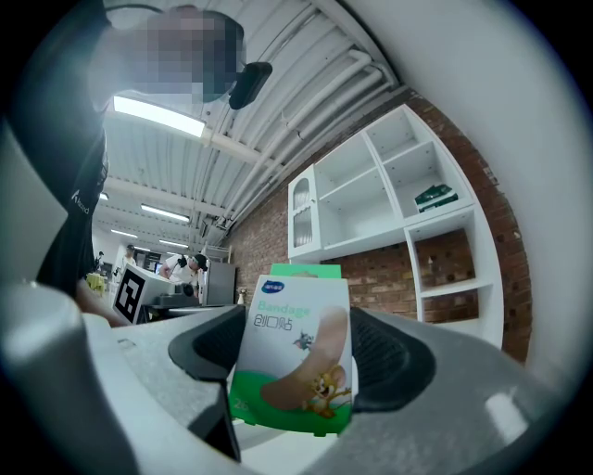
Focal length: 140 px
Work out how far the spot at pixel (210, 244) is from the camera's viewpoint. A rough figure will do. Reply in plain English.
Roughly 16 ft from the viewpoint.
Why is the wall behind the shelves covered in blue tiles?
The wall behind the shelves isn't blue tile; it's reddish-brown brick.
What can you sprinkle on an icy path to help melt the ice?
Salt
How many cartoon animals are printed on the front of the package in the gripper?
Two
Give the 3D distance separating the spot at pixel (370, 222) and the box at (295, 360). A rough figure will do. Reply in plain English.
3 ft
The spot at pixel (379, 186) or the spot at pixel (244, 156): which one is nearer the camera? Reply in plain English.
The spot at pixel (379, 186), I think.
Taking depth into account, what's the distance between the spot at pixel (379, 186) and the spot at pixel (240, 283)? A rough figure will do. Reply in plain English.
The distance is about 9 ft.
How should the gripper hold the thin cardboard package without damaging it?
Grip it gently by its sides with just enough force to keep it from slipping, so the cardboard doesn't get crushed.
